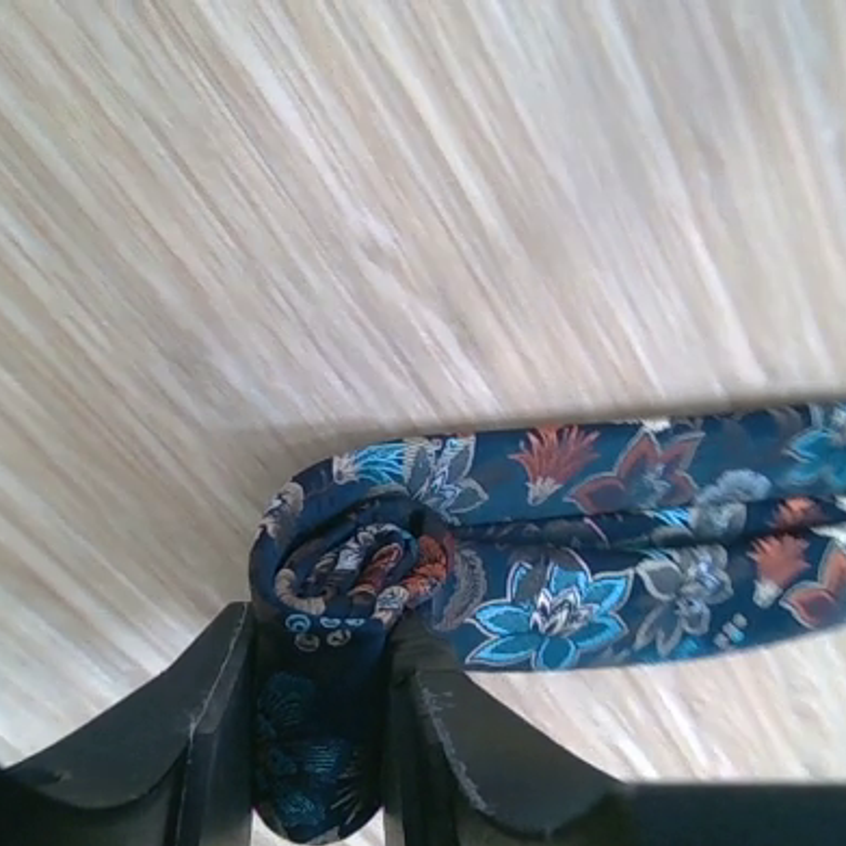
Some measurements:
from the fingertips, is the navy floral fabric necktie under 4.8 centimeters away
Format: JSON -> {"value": false}
